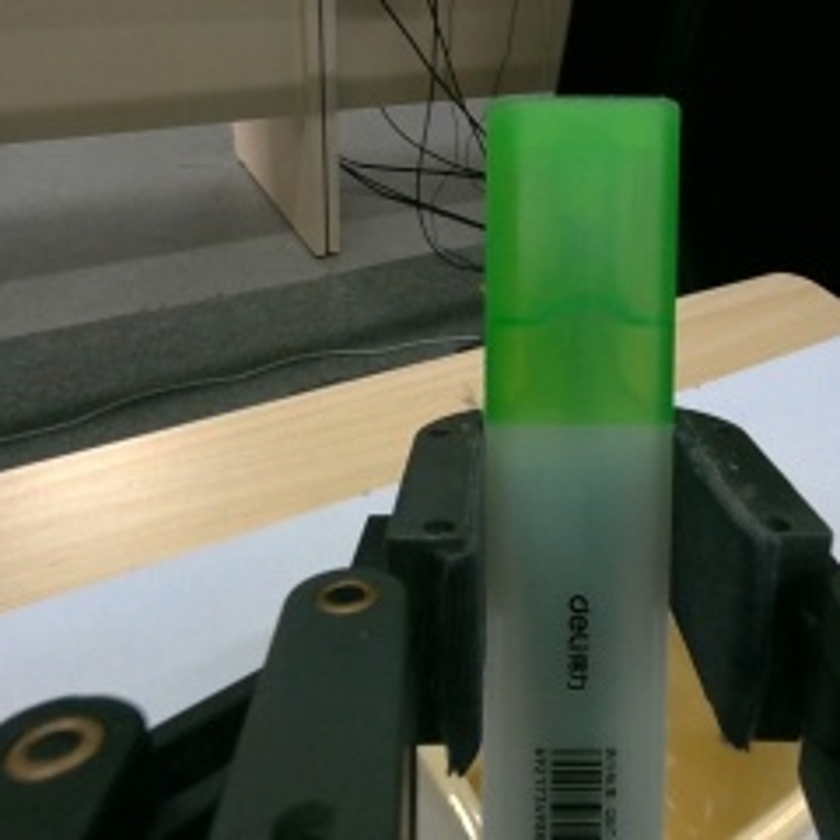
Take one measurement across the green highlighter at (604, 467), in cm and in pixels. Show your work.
True size: about 2.1 cm
Opposite edges: (487, 466), (669, 469)
Size in the image = sqrt((669 - 487)^2 + (469 - 466)^2) = 182 px
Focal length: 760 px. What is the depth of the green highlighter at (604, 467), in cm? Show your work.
Depth = focal length * true size / size in the image = 760 * 2.1 / 182 = 8.8 cm
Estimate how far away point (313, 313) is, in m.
1.59
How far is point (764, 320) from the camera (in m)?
0.53
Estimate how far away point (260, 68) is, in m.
1.42
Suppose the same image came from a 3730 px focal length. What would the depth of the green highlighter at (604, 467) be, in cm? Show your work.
Depth = focal length * true size / size in the image = 3730 * 2.1 / 182 = 43.0 cm
